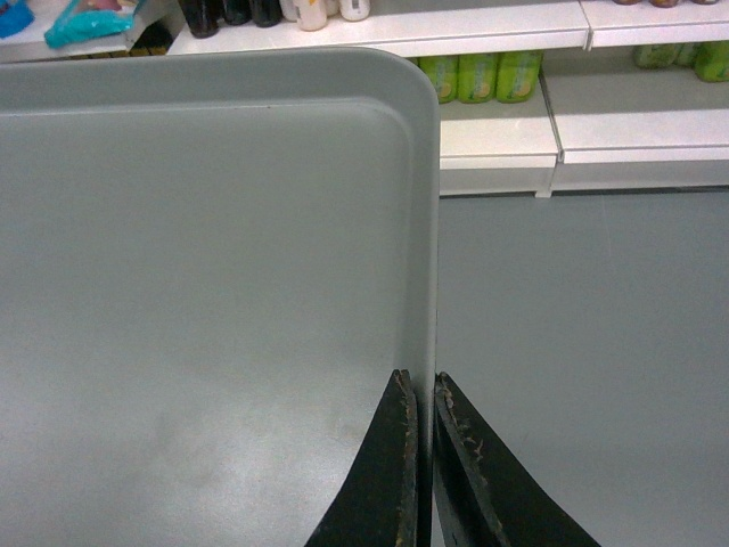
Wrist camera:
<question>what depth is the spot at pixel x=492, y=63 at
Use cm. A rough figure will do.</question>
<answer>Somewhere near 111 cm.</answer>
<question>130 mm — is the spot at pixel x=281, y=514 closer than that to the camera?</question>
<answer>Yep.</answer>
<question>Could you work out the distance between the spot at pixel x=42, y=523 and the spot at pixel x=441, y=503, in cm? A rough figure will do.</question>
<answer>They're about 9 cm apart.</answer>
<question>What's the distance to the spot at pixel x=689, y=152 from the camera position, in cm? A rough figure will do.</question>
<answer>It's about 104 cm away.</answer>
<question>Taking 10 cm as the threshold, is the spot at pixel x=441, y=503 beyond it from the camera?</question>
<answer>Nope.</answer>
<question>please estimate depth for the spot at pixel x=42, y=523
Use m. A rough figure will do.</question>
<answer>Somewhere near 0.10 m.</answer>
